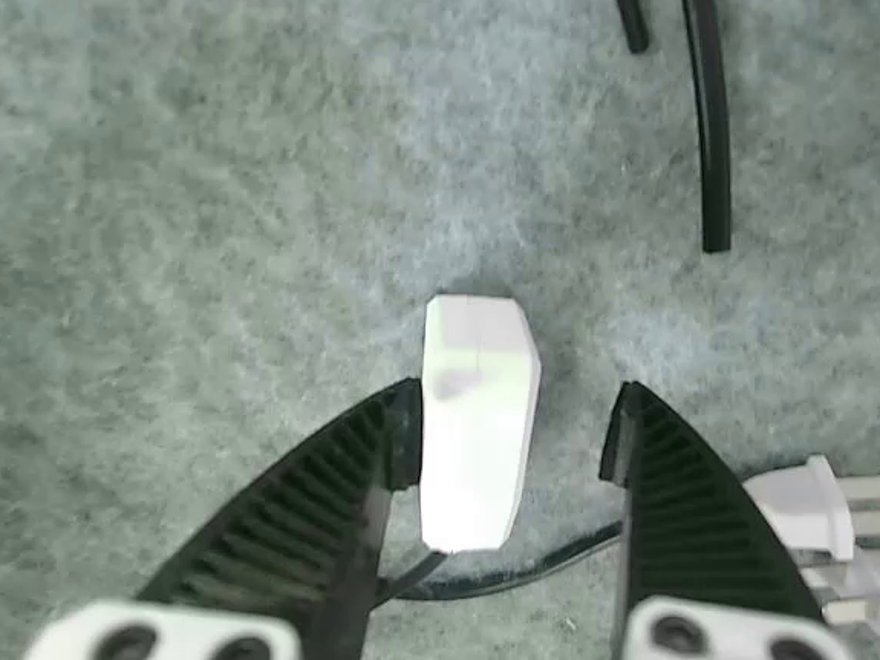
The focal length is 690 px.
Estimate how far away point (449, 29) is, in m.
0.131
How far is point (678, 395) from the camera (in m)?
0.162
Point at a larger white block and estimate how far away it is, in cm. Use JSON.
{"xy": [481, 365], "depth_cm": 12.1}
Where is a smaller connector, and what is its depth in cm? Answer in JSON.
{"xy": [804, 499], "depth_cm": 16.0}
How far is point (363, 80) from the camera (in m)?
0.134
